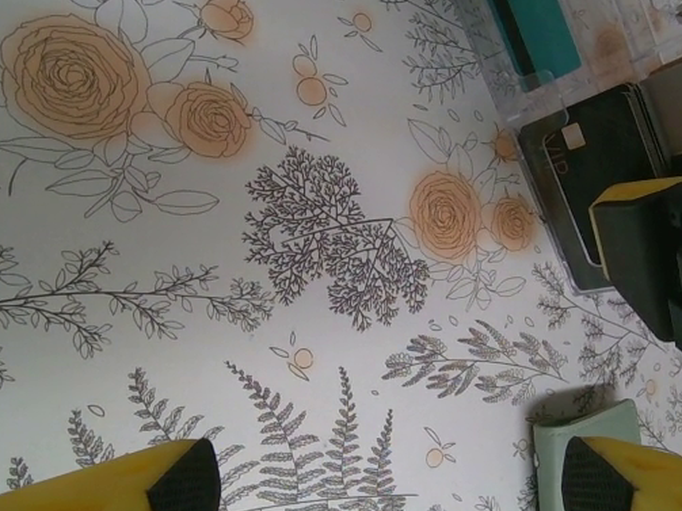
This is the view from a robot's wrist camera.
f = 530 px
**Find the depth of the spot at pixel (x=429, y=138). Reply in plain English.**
Roughly 23.3 cm from the viewpoint.

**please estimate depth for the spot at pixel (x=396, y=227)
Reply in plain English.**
22.0 cm.

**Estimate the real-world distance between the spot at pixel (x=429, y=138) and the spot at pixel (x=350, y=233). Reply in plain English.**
Somewhere around 6.1 cm.

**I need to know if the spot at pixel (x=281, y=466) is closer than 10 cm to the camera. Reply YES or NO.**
NO

